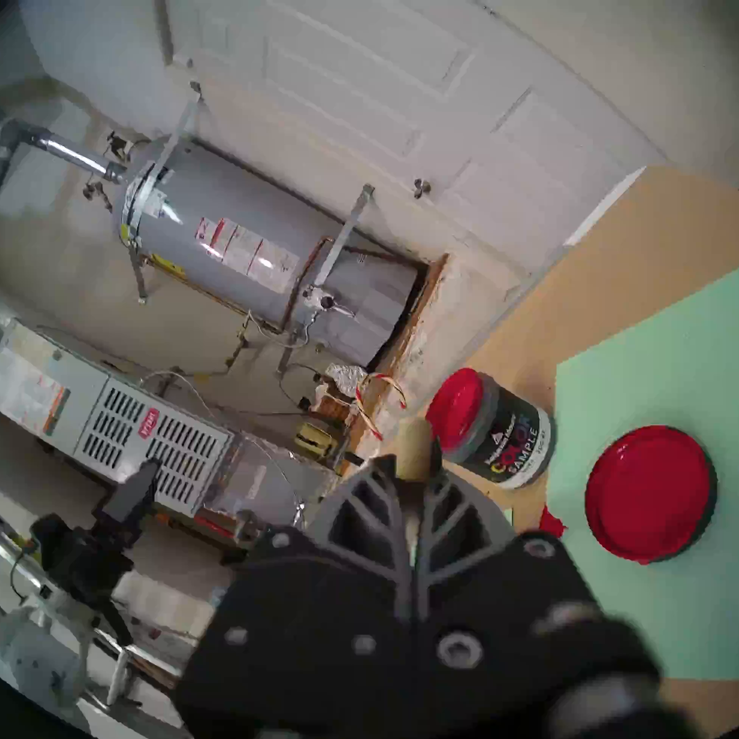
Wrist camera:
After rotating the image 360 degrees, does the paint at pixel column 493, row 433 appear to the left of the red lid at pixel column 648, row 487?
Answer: yes
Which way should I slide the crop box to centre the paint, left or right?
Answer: right
